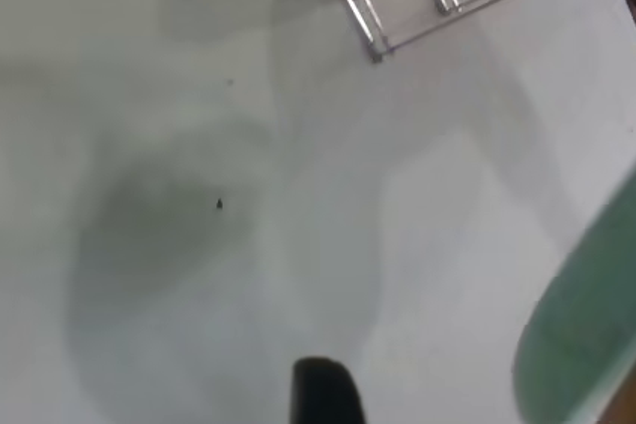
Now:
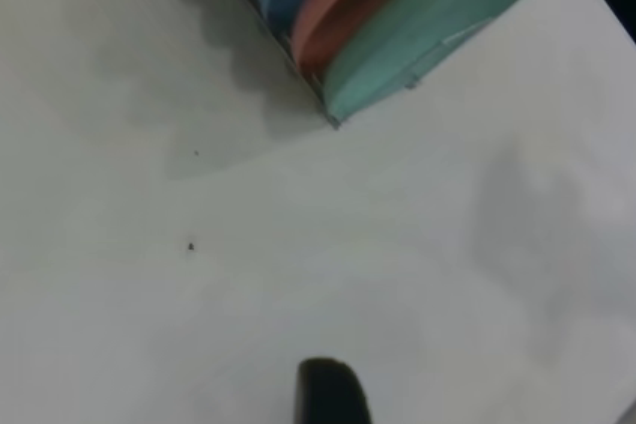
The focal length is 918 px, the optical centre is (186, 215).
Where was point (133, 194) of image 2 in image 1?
[154, 125]
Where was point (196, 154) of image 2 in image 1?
[226, 77]
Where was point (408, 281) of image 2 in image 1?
[432, 254]
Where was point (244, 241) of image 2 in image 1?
[275, 196]
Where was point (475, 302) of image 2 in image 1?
[491, 281]
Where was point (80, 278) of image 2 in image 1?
[91, 237]
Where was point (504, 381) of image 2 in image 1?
[513, 371]
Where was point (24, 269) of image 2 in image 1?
[22, 221]
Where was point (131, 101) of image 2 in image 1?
out of view
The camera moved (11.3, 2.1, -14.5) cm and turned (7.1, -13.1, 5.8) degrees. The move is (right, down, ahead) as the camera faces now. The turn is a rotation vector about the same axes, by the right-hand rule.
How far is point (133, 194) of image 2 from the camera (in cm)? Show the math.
Same point in image 1: (154, 125)
Lens distortion: small
Corrected for the turn = (154, 125) rotated by (-7.1, 13.1, -5.8) degrees = (362, 232)
Parallax in x = 362 − 133 = 229 px
Pixels from centre = 362 − 186 = 176 px
Depth = (focal length × move right − pixels from centre × move ahead) / parallax = (918 × 11.3 − 176 × (-14.5)) / 229 = (10373.4 − (-2552)) / 229 = 12925.4 / 229 = 56.4 cm
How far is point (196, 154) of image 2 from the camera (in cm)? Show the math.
Same point in image 1: (226, 77)
Lens distortion: small
Corrected for the turn = (226, 77) rotated by (-7.1, 13.1, -5.8) degrees = (431, 175)
Parallax in x = 431 − 196 = 235 px
Pixels from centre = 431 − 186 = 245 px
Depth = (focal length × move right − pixels from centre × move ahead) / parallax = (918 × 11.3 − 245 × (-14.5)) / 235 = (10373.4 − (-3552.5)) / 235 = 13925.9 / 235 = 59.3 cm
